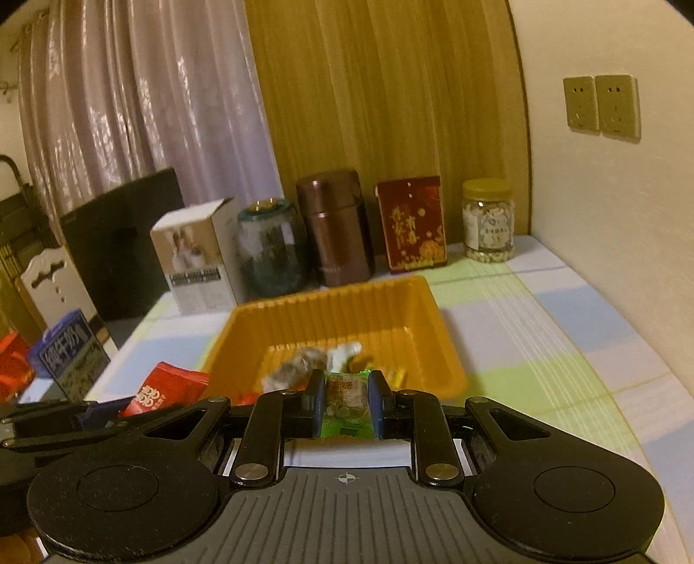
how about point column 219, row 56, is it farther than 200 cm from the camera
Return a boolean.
False

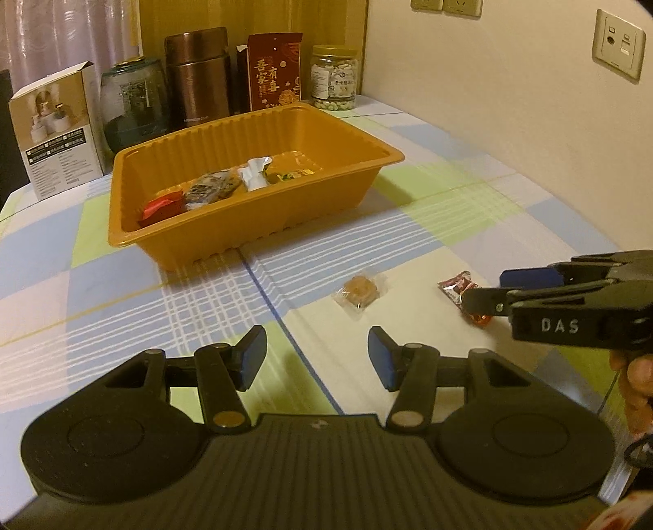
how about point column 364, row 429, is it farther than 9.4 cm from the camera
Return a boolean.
False

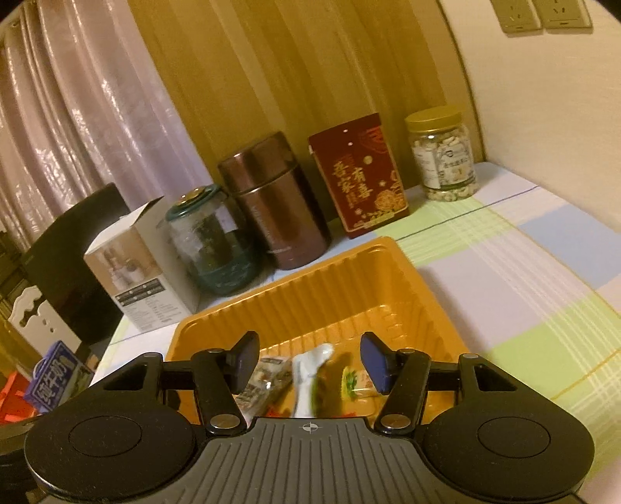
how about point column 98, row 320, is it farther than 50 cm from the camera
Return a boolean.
True

